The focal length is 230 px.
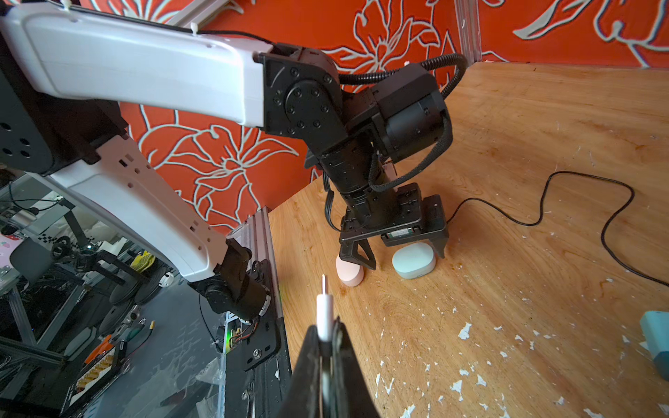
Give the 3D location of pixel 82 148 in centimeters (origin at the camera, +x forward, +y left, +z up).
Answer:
(21.1, 22.2, 4.7)

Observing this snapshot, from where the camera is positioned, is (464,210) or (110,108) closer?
(110,108)

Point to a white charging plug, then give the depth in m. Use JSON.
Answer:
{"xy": [323, 308], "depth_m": 0.090}

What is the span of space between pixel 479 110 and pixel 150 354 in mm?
888

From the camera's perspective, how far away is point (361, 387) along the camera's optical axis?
0.07m

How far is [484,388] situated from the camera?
234mm

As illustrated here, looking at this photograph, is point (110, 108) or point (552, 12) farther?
point (552, 12)

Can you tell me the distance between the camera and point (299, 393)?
0.208 ft

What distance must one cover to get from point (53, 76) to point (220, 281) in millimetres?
264

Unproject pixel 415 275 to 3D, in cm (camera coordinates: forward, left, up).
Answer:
(33.5, -12.6, -9.6)

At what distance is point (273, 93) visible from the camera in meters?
0.19

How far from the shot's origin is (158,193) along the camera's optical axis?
0.27 meters

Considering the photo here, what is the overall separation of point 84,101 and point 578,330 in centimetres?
50.9

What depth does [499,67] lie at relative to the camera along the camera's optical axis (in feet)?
1.94

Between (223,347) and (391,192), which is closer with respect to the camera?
(391,192)

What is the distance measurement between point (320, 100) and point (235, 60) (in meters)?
0.07

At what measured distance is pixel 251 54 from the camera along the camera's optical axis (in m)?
0.18

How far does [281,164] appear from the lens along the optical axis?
0.68 meters
